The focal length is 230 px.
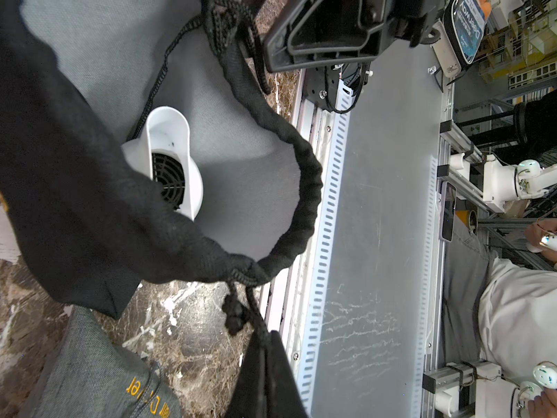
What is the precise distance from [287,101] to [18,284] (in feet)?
1.218

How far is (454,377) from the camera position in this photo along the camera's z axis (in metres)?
0.648

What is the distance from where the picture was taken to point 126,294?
22.4cm

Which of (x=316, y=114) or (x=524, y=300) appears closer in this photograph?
(x=316, y=114)

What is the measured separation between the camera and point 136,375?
0.195 meters

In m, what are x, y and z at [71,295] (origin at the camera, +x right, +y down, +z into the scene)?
(-0.178, 0.069, 0.189)

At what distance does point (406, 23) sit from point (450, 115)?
0.755 metres

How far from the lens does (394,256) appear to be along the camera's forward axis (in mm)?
537

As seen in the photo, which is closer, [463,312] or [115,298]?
[115,298]

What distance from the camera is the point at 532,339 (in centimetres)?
75.5

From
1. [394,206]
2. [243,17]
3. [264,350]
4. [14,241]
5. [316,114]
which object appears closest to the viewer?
[264,350]

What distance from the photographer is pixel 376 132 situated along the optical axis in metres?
0.510

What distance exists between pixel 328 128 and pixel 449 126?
48.4cm

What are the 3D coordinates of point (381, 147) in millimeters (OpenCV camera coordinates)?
(221, -124, 519)

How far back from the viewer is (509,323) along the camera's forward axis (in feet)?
2.605

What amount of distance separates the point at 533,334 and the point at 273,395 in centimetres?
107.6

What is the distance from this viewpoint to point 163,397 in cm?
22.1

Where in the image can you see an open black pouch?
(47, 162)
